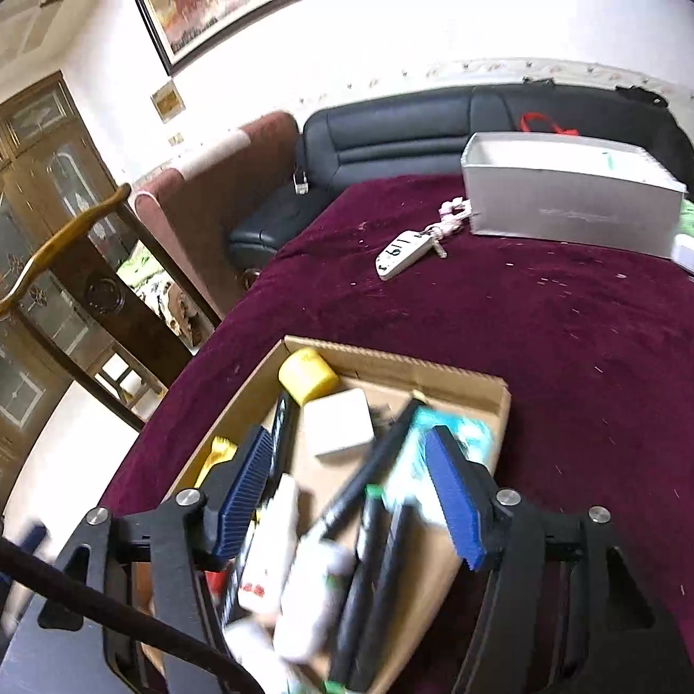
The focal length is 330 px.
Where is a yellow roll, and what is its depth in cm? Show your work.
Pixel: (306, 376)
Endpoints: (289, 393), (326, 362)
Size in the image = sqrt((326 - 289)**2 + (393 - 362)**2) = 48 px
True size ~ 3.9 cm
Depth = focal length * true size / size in the image = 330 * 3.9 / 48 = 26.8 cm
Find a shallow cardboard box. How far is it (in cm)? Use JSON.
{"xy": [449, 373], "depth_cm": 21.9}
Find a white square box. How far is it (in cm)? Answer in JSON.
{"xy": [339, 426], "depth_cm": 22.0}
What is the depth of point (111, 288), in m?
0.591
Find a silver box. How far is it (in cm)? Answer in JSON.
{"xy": [570, 193], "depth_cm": 26.9}
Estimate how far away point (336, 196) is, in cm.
133.7
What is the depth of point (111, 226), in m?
2.237
